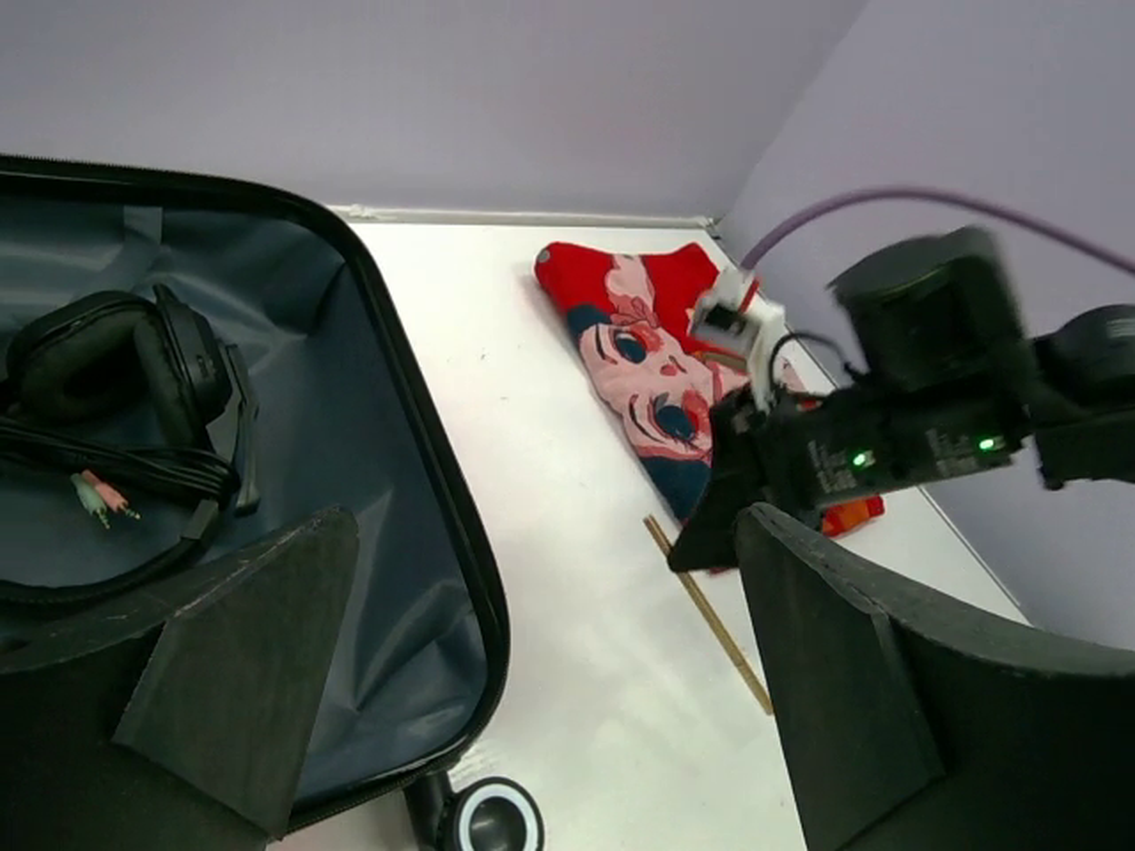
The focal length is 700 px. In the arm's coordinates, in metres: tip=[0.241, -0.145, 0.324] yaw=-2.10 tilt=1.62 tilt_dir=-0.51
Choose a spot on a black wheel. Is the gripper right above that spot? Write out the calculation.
Black wheel: at (490, 816)
Going straight down, the gripper lands at: (371, 786)
Error right in the image ≈ 0.072 m
Error up in the image ≈ 0.008 m, ignoring height (the point only appears below the landing spot because of the viewpoint)
Image right, in the arm's axes = (cos(yaw), sin(yaw)) = (cos(-2.10), sin(-2.10)) = (-0.505, -0.863)
Image up, in the arm's axes = (-sin(yaw), cos(yaw)) = (0.863, -0.505)
Move = error right × image right + error up × image up = 0.072 × (-0.505, -0.863) + 0.008 × (0.863, -0.505) = (-0.029, -0.066) m
New position = tip + move = (0.241, -0.145) + (-0.029, -0.066) = (0.212, -0.211) m
Distance to move = √((-0.029)² + (-0.066)²) = 0.072 m
Lined up (within 0.02 m)? 0.072 ≥ 0.02, so no
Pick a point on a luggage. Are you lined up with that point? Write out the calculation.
Luggage: at (289, 291)
Going straight down, the gripper lands at: (371, 786)
Error right in the image ≈ -0.120 m
Error up in the image ≈ 0.344 m
Image right, in the arm's axes = (cos(yaw), sin(yaw)) = (cos(-2.10), sin(-2.10)) = (-0.505, -0.863)
Image up, in the arm's axes = (-sin(yaw), cos(yaw)) = (0.863, -0.505)
Move = error right × image right + error up × image up = -0.120 × (-0.505, -0.863) + 0.344 × (0.863, -0.505) = (0.357, -0.070) m
New position = tip + move = (0.241, -0.145) + (0.357, -0.070) = (0.598, -0.215) m
Distance to move = √(0.357² + (-0.070)²) = 0.364 m
Lined up (within 0.02 m)? 0.364 ≥ 0.02, so no
